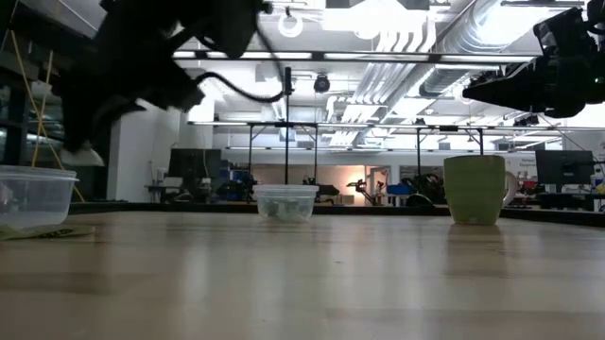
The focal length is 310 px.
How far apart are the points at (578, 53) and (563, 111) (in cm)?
9.5
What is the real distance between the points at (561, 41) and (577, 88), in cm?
8.6
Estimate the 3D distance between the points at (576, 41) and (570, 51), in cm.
1.8
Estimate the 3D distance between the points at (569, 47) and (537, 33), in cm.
5.4
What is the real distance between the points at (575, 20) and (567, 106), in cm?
10.5
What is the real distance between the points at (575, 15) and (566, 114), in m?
0.118
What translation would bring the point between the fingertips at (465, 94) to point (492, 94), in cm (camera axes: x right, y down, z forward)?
2.4, 0.5, -2.1
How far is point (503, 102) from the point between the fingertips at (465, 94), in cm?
4.7
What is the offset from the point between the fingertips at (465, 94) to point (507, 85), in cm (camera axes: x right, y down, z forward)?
3.7, -0.5, -3.1
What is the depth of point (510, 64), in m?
0.459
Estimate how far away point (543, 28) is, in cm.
38.1
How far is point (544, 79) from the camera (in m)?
0.367
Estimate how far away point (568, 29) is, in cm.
34.3
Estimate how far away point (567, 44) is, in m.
0.361
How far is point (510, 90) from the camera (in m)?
0.400
